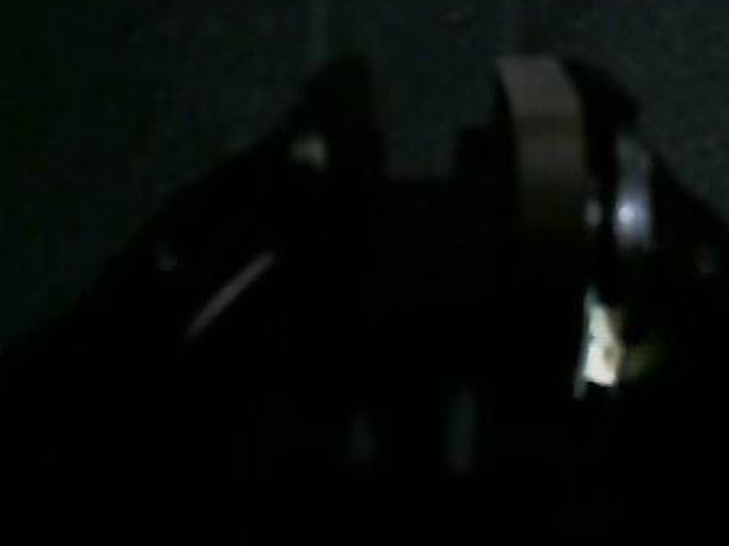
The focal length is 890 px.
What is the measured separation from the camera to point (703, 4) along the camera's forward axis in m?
0.16

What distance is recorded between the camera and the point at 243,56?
0.20m

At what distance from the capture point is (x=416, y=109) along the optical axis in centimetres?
18.2

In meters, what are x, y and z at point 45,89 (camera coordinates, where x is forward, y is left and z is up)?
(0.215, 0.074, 0.044)

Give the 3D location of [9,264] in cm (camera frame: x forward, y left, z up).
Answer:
(21.3, 8.0, 0.3)

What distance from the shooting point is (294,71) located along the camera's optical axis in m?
0.19

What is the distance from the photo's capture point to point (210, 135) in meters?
0.20

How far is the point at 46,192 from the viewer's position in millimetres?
211

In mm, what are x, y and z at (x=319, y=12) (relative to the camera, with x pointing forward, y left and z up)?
(192, 10, 57)

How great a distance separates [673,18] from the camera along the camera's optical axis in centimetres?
16.6

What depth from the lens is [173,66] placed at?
0.20 m

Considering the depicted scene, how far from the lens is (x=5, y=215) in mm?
215
